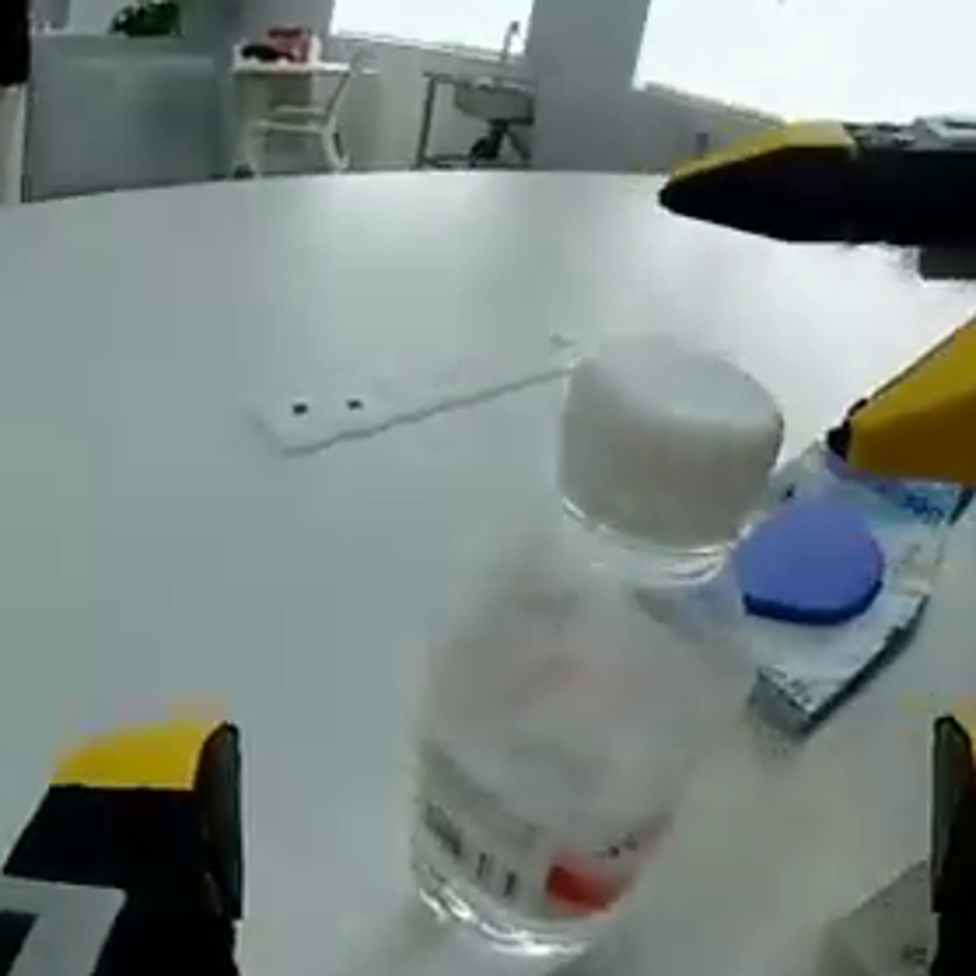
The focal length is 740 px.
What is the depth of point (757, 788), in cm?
24.3
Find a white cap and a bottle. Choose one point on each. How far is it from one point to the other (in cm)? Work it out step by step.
White cap: pixel (669, 428), depth ≈ 9.6 cm
Bottle: pixel (589, 673), depth ≈ 10.8 cm
Offset in the image plane ≈ 4.0 cm
Depth offset = 10.8 − 9.6 = 1.2 cm
Distance = √(offset in the image plane² + depth offset²) = √(4.0² + 1.2²) = 4.2 cm
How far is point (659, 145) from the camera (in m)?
2.840
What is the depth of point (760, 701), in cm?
27.9
